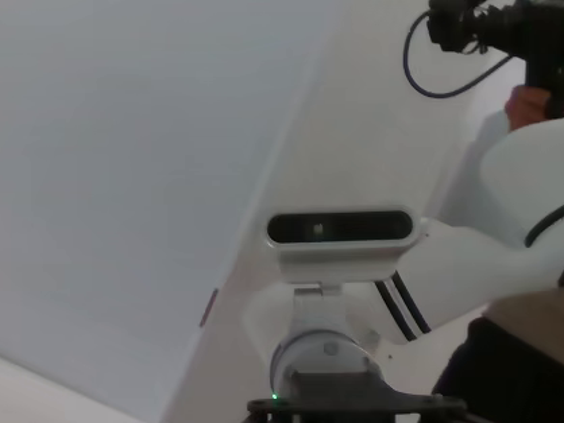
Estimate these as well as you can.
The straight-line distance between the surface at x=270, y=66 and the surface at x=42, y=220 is 287 mm.
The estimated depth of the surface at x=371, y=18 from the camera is 1800 mm.
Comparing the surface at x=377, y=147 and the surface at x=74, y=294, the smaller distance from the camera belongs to the surface at x=74, y=294.
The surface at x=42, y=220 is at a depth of 846 mm.
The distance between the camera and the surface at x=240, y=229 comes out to 866 mm.
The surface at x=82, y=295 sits 852 mm from the camera.
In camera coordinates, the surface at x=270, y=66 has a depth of 853 mm.
